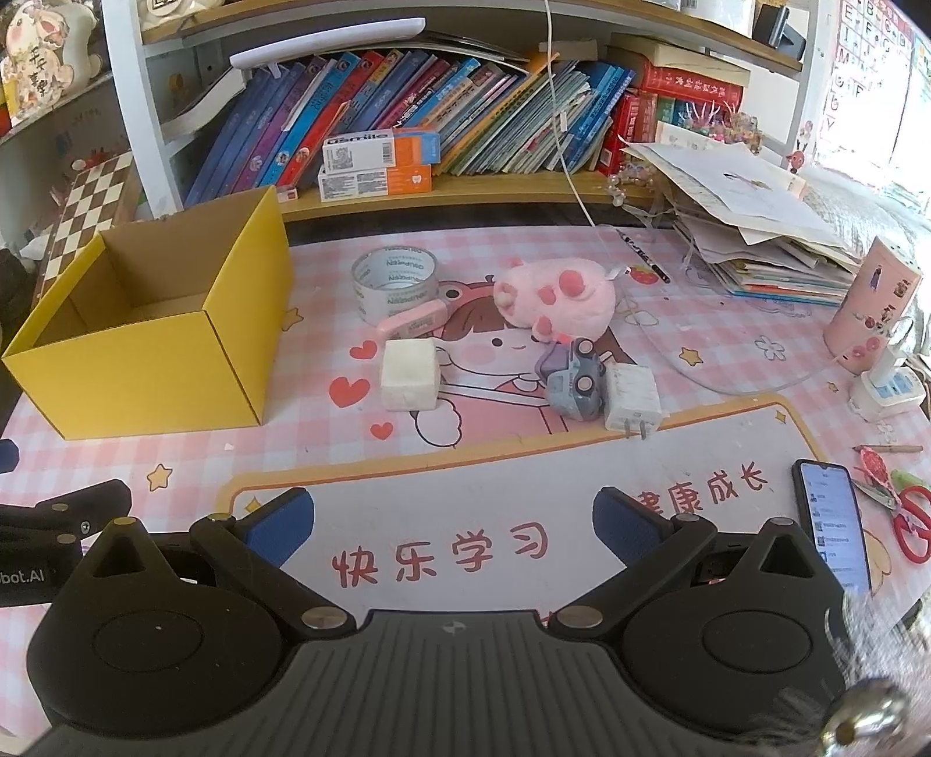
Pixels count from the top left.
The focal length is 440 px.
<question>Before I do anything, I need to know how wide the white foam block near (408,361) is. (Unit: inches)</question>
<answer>1.8 in</answer>
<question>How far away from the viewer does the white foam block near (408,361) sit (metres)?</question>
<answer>0.333 m</answer>
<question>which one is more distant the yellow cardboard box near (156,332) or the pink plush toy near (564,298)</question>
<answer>the pink plush toy</answer>
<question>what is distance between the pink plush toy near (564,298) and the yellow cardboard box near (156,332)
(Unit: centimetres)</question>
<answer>31.0 cm</answer>
